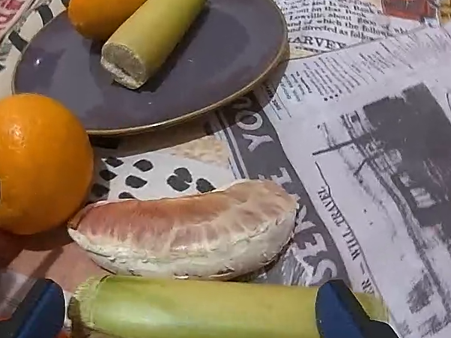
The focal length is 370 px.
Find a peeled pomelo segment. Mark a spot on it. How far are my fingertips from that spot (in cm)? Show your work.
Where the fingertips would meet: pixel (190, 292), depth ≈ 12.9 cm
Peeled pomelo segment: pixel (187, 227), depth ≈ 15.1 cm
Ahead = object depth - fingertip depth = 15.1 - 12.9 = 2.2 cm
Right of the fingertips ≈ -0.1 cm
Down from the fingertips ≈ -2.1 cm
Total distance = √(ahead² + right² + down²) = √(2.2² + (-0.1)² + (-2.1)²) = 3.0 cm
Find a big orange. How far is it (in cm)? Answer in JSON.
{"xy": [31, 162], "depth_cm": 14.7}
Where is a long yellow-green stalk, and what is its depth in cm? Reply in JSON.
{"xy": [199, 323], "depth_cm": 11.5}
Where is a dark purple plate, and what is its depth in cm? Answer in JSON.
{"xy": [234, 45], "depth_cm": 23.3}
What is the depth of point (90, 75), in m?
0.246
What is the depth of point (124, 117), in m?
0.208
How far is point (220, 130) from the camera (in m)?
0.202
